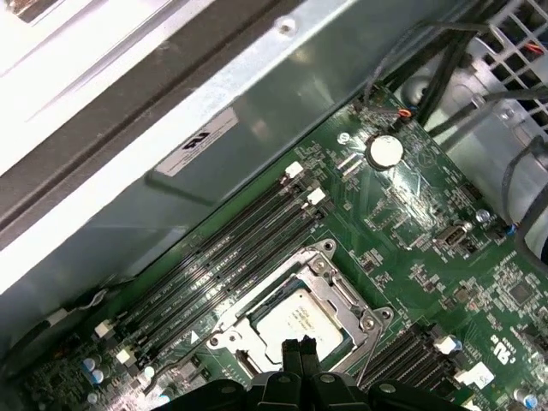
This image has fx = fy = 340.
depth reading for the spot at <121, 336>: 20.2 centimeters.
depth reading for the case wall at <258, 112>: 12.6 centimeters.
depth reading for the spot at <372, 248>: 21.4 centimeters.
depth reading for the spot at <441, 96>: 22.8 centimeters.
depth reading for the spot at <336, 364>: 20.8 centimeters.
